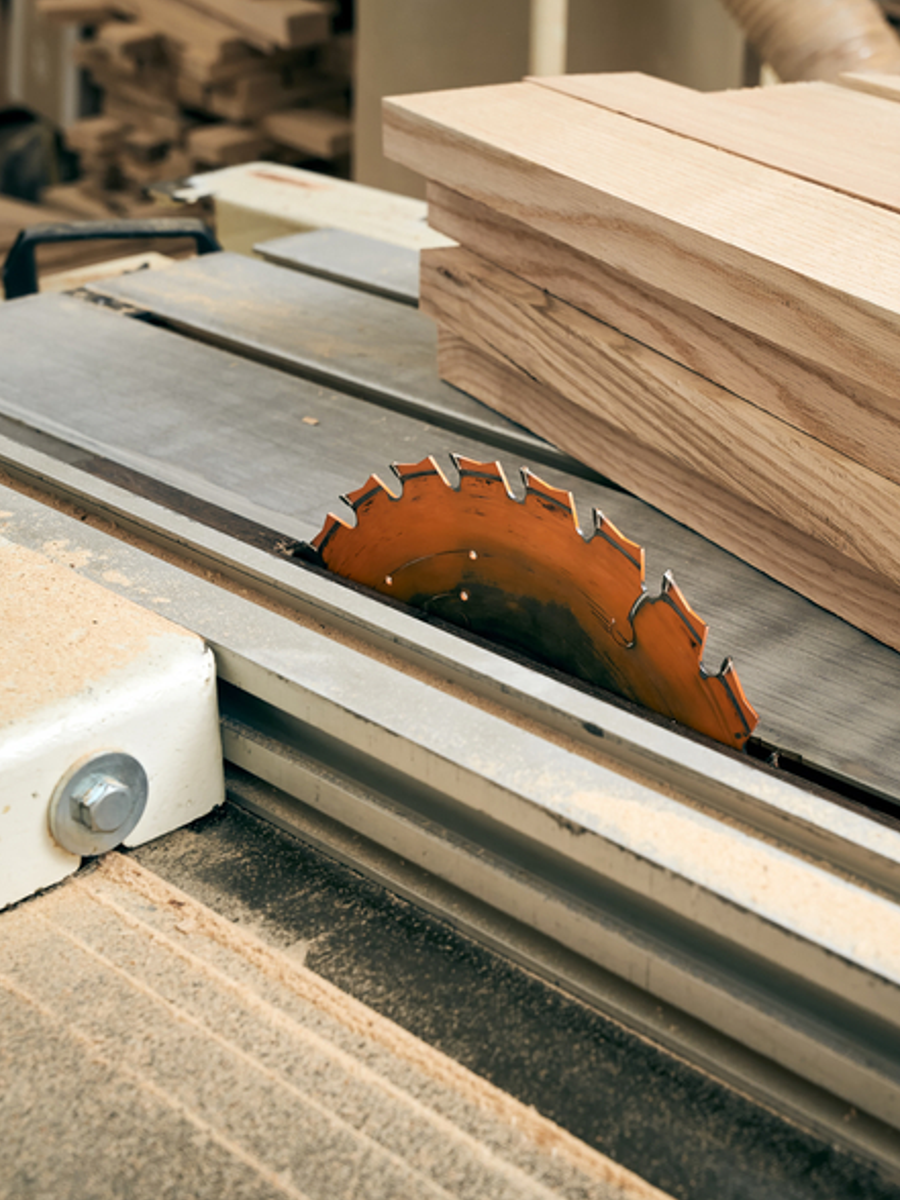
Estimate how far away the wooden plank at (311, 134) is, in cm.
452.3
